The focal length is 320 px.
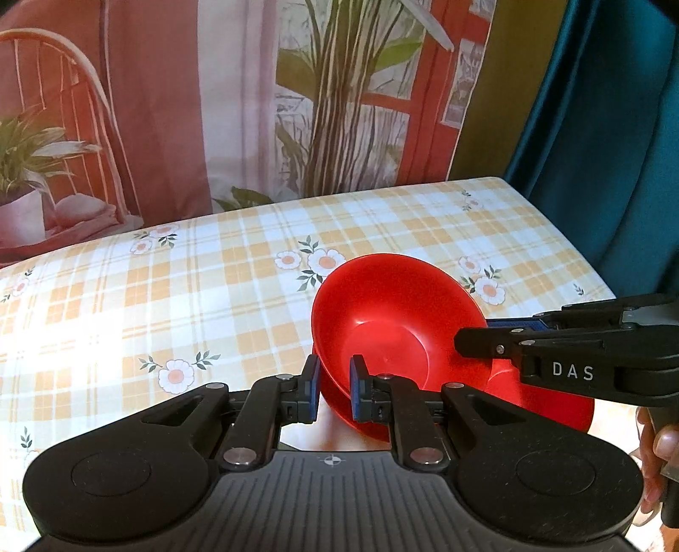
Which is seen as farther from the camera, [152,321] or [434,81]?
[434,81]

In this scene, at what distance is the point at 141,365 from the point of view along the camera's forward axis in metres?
0.210

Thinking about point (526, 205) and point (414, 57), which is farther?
point (526, 205)

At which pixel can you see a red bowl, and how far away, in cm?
[394,322], 21.6 cm

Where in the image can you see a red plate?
(551, 406)

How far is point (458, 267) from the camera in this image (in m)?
0.315

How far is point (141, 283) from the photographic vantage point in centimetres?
26.3

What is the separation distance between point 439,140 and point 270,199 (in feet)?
0.896

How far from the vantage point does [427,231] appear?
0.350m

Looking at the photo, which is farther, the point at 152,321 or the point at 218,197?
the point at 218,197

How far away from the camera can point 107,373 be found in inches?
7.86

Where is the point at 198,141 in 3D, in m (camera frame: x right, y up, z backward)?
(-0.165, 0.177, -0.336)

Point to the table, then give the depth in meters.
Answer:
(212, 272), 0.280 meters

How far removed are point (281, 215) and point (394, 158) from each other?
19.9 cm

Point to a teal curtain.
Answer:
(603, 128)

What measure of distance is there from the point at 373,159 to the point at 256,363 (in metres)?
0.330

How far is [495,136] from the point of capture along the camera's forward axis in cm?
50.5

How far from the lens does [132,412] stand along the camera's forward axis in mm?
185

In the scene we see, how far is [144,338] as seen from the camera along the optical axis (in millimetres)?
226

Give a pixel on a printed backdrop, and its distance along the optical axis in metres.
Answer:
[169,106], 0.287 metres

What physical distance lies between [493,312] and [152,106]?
0.435m

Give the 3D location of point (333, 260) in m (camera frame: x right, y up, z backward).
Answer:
(0.002, 0.022, -0.305)
